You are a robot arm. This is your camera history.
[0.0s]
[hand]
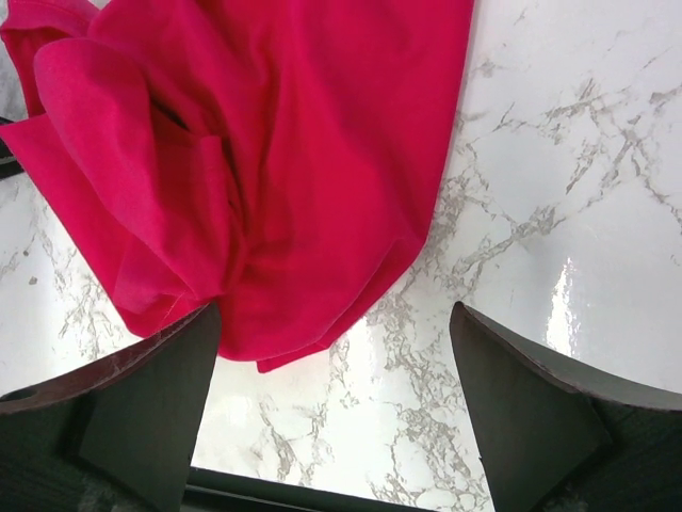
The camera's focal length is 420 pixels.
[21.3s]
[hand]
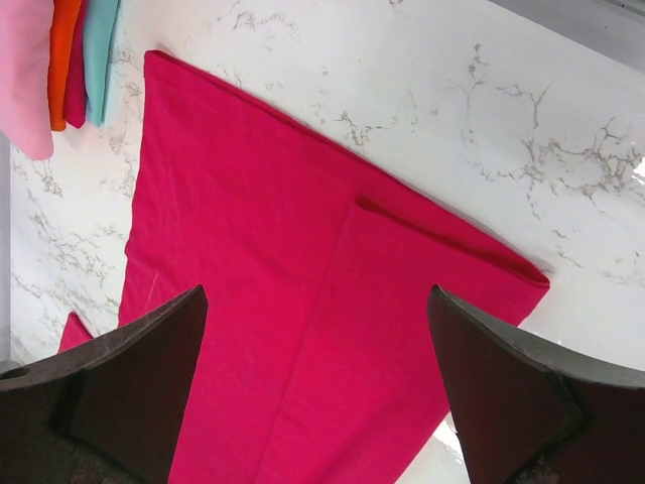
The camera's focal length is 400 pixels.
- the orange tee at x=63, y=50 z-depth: 32.7 centimetres
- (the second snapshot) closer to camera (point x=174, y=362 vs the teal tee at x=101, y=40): Point x=174, y=362
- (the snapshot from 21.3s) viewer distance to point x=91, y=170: 43.9 centimetres
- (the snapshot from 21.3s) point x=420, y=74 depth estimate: 21.9 centimetres
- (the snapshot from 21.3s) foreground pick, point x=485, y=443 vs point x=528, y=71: Point x=485, y=443
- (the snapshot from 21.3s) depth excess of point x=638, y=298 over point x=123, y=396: 10.2 centimetres
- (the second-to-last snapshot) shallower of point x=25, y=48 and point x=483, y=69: Point x=483, y=69
